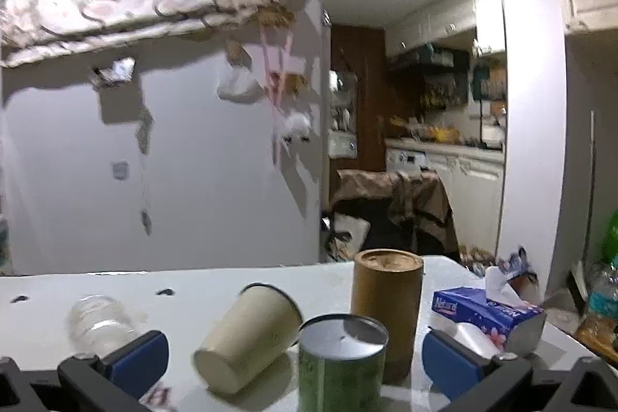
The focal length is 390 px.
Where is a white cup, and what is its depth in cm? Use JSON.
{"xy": [262, 323], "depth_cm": 36.4}
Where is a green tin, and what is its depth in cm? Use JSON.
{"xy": [341, 347], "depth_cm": 28.6}
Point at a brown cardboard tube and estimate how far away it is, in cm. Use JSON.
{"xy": [388, 276], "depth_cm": 34.0}
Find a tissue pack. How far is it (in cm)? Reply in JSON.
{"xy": [514, 328], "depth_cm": 34.5}
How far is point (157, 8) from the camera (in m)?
1.000
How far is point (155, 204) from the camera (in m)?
1.201
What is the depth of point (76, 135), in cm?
109.2
